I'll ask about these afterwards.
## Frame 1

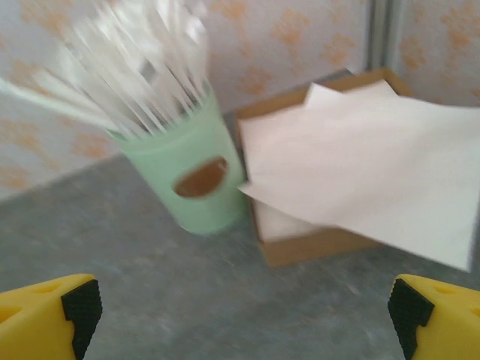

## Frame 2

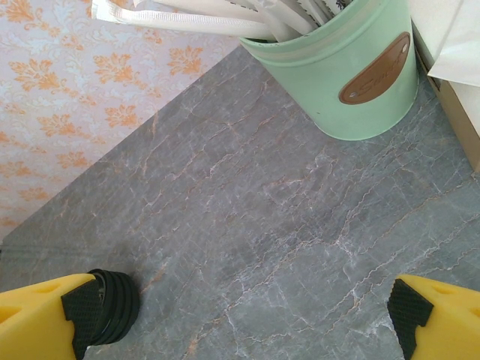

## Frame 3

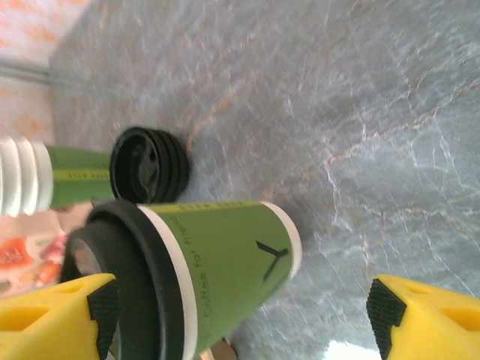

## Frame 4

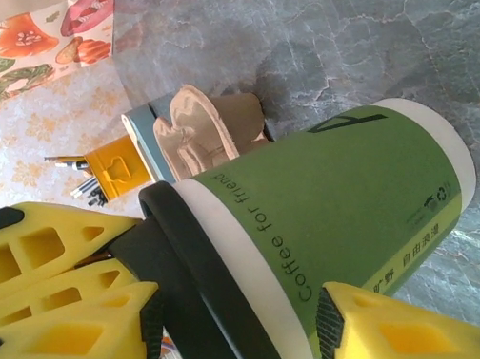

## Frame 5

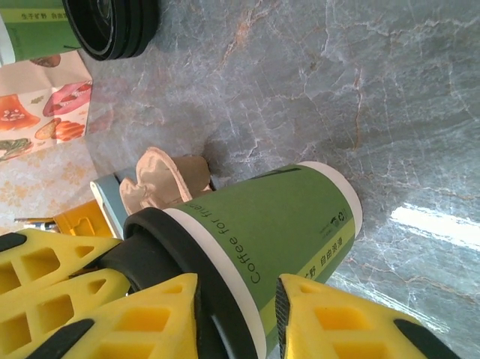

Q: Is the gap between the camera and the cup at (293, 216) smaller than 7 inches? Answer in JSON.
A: {"answer": true}
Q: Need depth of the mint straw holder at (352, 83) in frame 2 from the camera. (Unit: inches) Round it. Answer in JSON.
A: {"answer_in": 8}
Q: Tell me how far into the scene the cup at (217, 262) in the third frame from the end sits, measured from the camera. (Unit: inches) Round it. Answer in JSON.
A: {"answer_in": 5}
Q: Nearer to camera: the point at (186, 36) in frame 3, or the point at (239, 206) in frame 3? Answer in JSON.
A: {"answer": "point at (239, 206) in frame 3"}
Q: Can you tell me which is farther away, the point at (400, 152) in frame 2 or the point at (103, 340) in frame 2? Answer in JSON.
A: {"answer": "point at (103, 340) in frame 2"}
